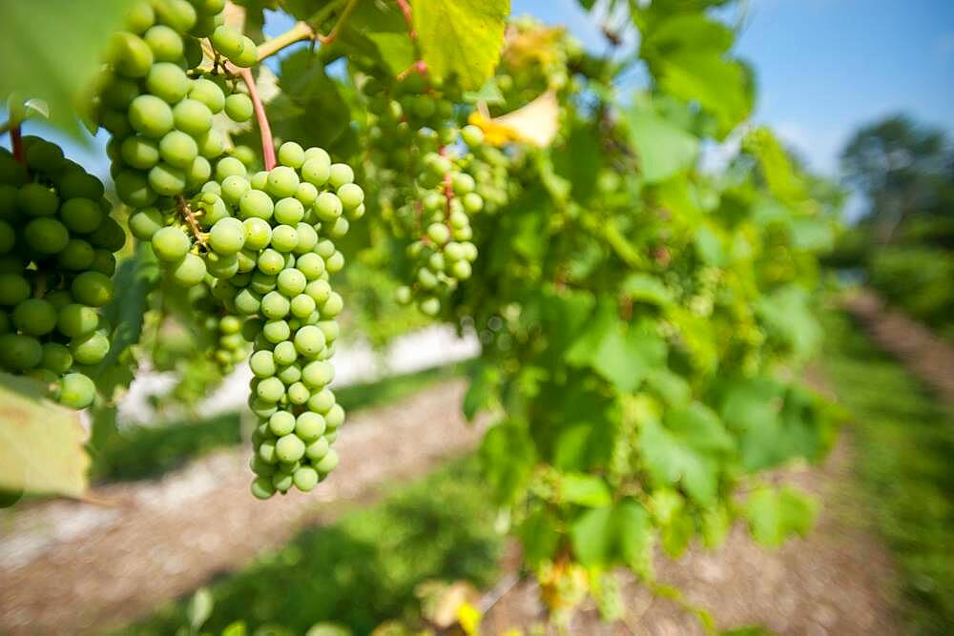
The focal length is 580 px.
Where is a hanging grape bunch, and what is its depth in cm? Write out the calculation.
Location: (425, 182)
Edges: (406, 75), (439, 310)
Size in the image = √((439 - 406)² + (310 - 75)²) = 237 px
Physical size ≈ 15.5 cm
Distance from the camera = focal length × physical size / size in the image = 580 × 15.5 / 237 = 37.9 cm
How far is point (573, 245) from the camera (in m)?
0.646
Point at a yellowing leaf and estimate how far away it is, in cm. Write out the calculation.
Location: (523, 123)
Edges: (471, 123), (559, 116)
Size in the image = √((559 - 471)² + (123 - 116)²) = 88 px
Physical size ≈ 6.2 cm
Distance from the camera = focal length × physical size / size in the image = 580 × 6.2 / 88 = 40.9 cm
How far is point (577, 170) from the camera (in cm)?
51.5
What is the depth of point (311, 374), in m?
0.275
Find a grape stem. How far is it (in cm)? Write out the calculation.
Location: (259, 115)
Edges: (243, 69), (274, 167)
Size in the image = √((274 - 243)² + (167 - 69)²) = 103 px
Physical size ≈ 4.7 cm
Distance from the camera = focal length × physical size / size in the image = 580 × 4.7 / 103 = 26.5 cm
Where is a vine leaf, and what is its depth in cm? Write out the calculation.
Location: (686, 450)
Edges: (666, 412), (715, 502)
Size in the image = √((715 - 666)² + (502 - 412)²) = 102 px
Physical size ≈ 11.1 cm
Distance from the camera = focal length × physical size / size in the image = 580 × 11.1 / 102 = 63.1 cm
